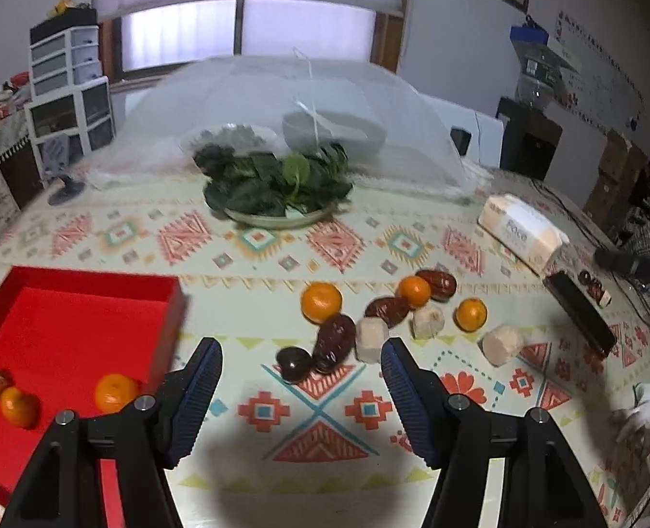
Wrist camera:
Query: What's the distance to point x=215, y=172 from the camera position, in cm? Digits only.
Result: 36.4
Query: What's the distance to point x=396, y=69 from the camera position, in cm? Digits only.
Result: 121.4
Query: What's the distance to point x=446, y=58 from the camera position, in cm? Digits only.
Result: 115.1
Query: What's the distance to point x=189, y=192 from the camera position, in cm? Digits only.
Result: 40.2
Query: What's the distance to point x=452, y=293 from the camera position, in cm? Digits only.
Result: 28.8
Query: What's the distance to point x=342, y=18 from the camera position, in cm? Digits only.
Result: 112.4
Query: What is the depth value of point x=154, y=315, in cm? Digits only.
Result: 23.3
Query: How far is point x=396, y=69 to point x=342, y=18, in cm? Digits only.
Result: 39.2
